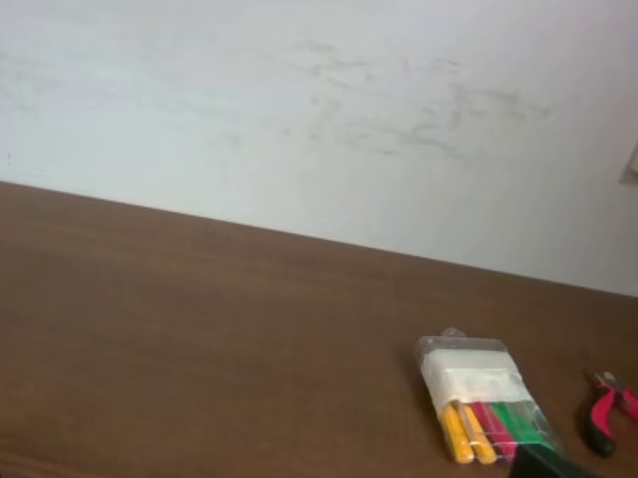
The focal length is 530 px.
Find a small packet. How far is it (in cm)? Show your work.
Location: (490, 415)
Edge pixels: (437, 412), (522, 381)
Apparent span = √((522 - 437)² + (412 - 381)²) = 90 px
Physical span ≈ 6.4 cm
Distance from the camera = focal length · physical span / apparent span = 530 · 6.4 / 90 = 37.7 cm
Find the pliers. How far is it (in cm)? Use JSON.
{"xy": [614, 395], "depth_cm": 41.7}
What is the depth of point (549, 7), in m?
0.500
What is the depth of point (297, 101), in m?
0.572
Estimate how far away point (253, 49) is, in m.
0.554
